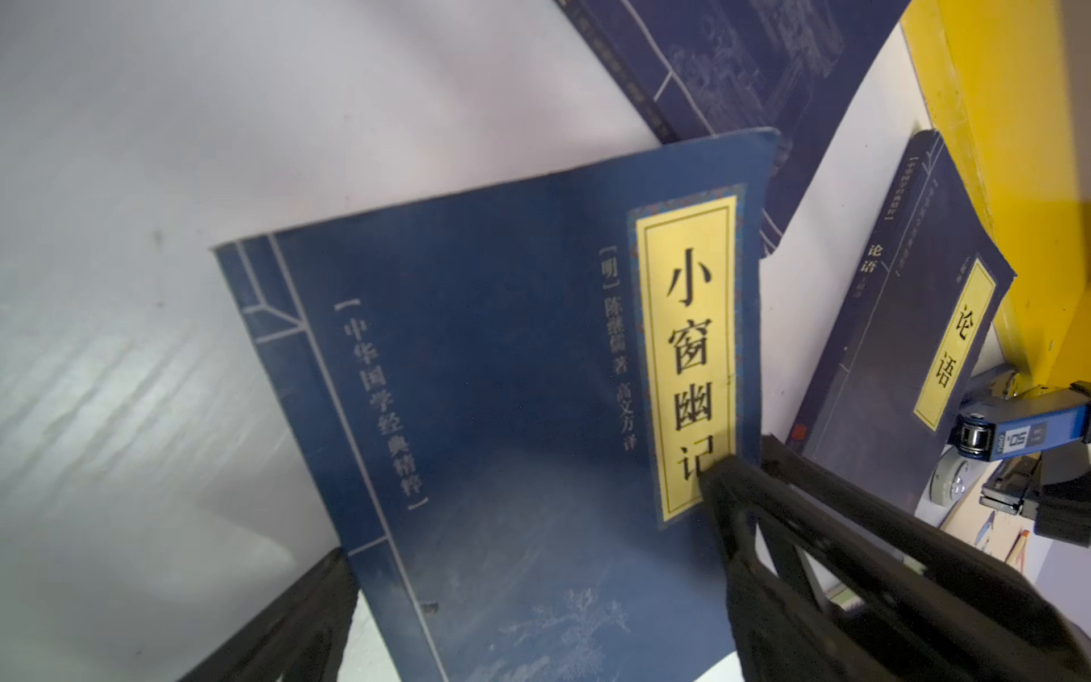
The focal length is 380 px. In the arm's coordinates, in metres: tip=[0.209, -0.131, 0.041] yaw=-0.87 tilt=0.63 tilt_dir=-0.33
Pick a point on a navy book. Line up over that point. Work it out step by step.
Navy book: at (933, 278)
Going straight down, the gripper lands at: (511, 532)
Offset right in the picture ≈ 0.253 m
Offset up in the picture ≈ 0.068 m
Picture right, in the arm's axes = (cos(yaw), sin(yaw)) = (cos(-0.87), sin(-0.87)) = (0.645, -0.764)
Picture up, in the arm's axes = (-sin(yaw), cos(yaw)) = (0.764, 0.645)
Move = offset right * picture right + offset up * picture up = 0.253 * (0.645, -0.764) + 0.068 * (0.764, 0.645) = (0.215, -0.149) m
Target = tip + move = (0.209, -0.131) + (0.215, -0.149) = (0.424, -0.280) m
Distance to move = sqrt(0.215^2 + (-0.149)^2) = 0.262 m
Lined up to begin with (within 0.02 m)? 0.262 >= 0.02, so no
